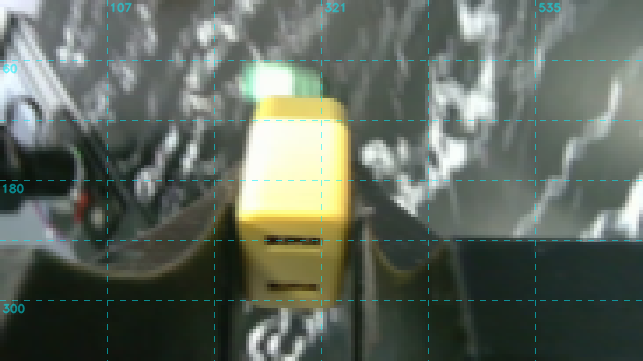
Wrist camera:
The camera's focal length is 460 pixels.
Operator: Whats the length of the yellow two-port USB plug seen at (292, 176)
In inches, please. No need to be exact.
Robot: Maybe 2 inches.
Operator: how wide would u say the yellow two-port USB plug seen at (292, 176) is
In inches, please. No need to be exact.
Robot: Approximately 1 inch.
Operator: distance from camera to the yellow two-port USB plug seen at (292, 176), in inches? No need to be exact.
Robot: Its depth is about 4 inches.
